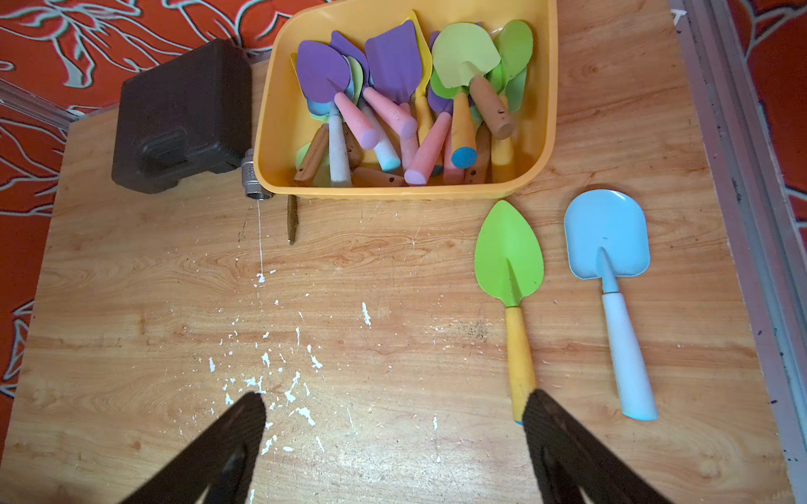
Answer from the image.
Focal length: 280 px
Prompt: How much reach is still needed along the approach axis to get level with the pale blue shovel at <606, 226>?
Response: 20.7 centimetres

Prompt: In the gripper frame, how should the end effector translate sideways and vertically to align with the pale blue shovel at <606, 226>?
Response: right 21.5 centimetres, down 2.5 centimetres

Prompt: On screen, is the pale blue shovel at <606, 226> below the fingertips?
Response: no

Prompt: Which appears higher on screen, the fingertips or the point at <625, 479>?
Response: the fingertips

